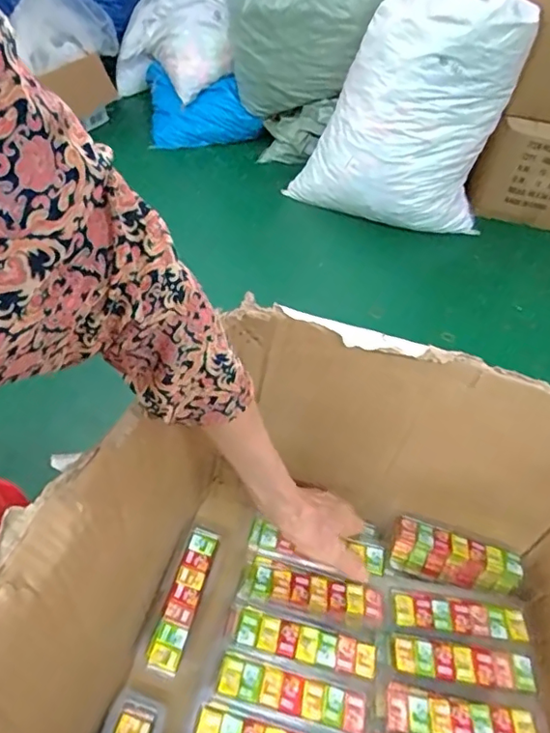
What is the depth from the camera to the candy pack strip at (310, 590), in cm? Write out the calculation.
Opposite edges: (241, 575), (383, 607)
Physical size across the line of sight ≈ 13.2 cm
Size in pixels = √((383 - 241)² + (607 - 575)²) = 146 px
Focal length ≈ 540 px
Distance from the camera = focal length · physical size / size in pixels = 540 · 13.2 / 146 = 48.8 cm
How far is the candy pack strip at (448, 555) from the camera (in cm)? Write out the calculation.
Opposite edges: (390, 540), (521, 582)
Physical size across the line of sight ≈ 13.9 cm
Size in pixels = √((521 - 390)² + (582 - 540)²) = 138 px
Distance from the camera = focal length · physical size / size in pixels = 540 · 13.9 / 138 = 54.4 cm
